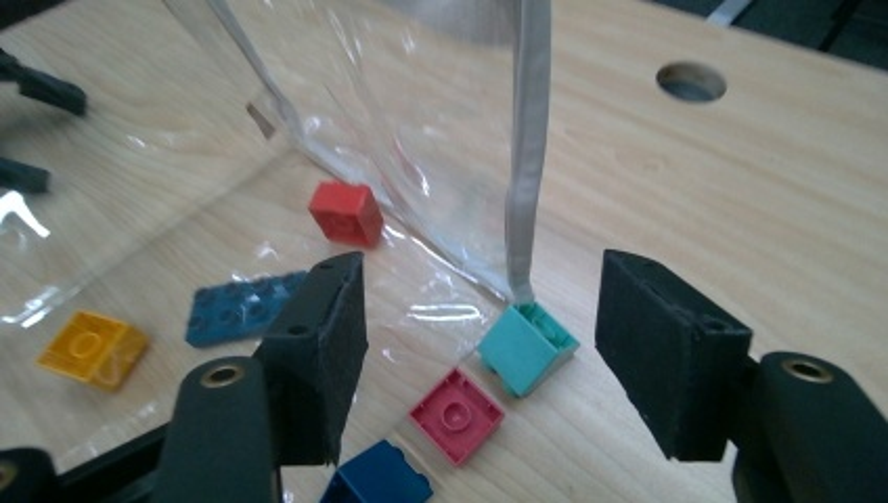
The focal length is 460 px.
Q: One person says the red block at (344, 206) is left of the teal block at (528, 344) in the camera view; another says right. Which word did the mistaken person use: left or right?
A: right
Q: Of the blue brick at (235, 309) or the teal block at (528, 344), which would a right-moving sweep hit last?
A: the teal block
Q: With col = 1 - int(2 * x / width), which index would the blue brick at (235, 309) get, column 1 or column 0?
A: column 1
